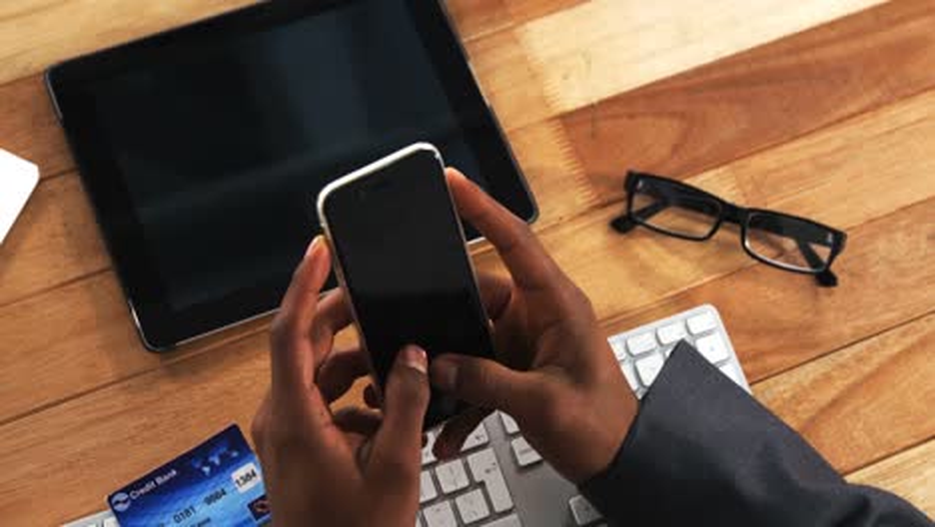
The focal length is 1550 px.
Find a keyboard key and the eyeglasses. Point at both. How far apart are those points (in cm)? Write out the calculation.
Keyboard key: pixel (490, 478), depth ≈ 84.3 cm
Eyeglasses: pixel (752, 222), depth ≈ 91.3 cm
Difference in the image plane ≈ 20.9 cm
Depth difference = 91.3 − 84.3 = 7.0 cm
Total distance = √(difference in the image plane² + depth difference²) = √(20.9² + 7.0²) = 22.0 cm
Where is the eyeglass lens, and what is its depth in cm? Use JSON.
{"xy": [788, 242], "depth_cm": 91.7}
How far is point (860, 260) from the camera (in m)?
0.916
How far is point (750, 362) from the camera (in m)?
0.896
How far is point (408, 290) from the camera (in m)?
0.749
